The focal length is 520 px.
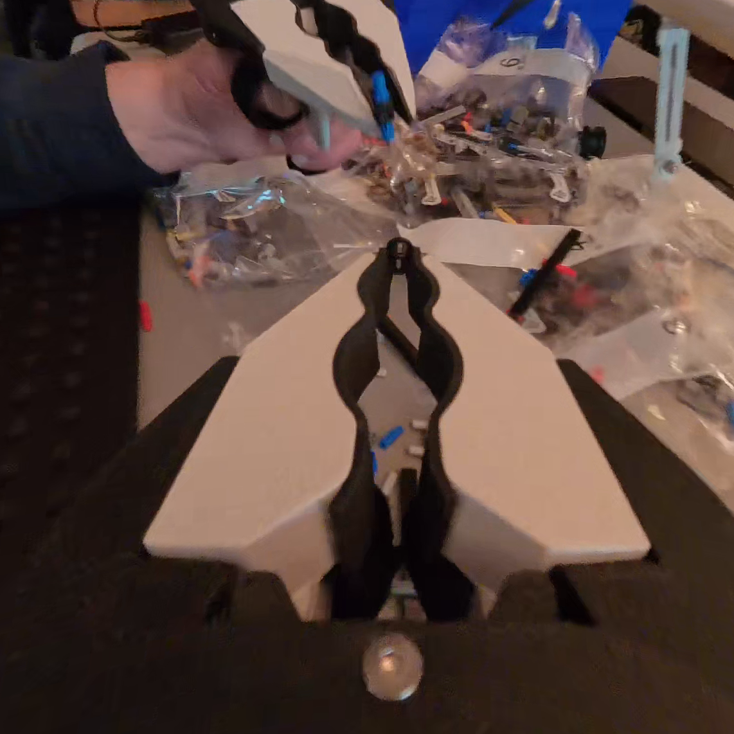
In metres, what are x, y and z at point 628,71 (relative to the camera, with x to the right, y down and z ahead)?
(0.352, -0.399, 0.628)

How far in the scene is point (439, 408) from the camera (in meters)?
0.090

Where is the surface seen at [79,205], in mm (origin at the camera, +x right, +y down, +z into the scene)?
(-204, -119, 372)

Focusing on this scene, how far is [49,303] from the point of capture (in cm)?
31.6

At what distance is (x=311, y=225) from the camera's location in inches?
15.08

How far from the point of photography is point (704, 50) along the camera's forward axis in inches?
76.66

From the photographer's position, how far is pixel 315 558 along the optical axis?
0.245ft

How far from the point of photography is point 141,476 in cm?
7.7

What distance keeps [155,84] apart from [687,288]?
0.370 meters

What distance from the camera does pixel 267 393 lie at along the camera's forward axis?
8.8cm

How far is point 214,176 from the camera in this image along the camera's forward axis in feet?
1.362

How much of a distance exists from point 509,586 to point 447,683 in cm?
1.4

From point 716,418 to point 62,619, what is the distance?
32.6 centimetres

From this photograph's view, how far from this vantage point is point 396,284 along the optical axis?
132mm

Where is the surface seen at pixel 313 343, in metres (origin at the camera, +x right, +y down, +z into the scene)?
(-0.010, -0.005, 0.099)
